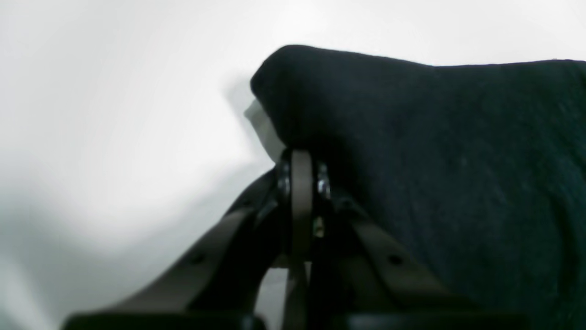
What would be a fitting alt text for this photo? A close-up of a robot gripper at a piece of dark fabric on a plain white surface.
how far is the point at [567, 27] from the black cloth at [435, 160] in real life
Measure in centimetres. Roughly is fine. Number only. 16
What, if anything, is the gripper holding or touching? The gripper appears to be touching a dark piece of cloth.
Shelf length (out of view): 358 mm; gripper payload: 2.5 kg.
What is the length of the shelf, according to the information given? The shelf is 358 mm long.
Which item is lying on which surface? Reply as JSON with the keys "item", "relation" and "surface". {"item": "dark cloth", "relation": "on", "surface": "white surface"}
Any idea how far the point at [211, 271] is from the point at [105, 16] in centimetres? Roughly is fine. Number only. 14
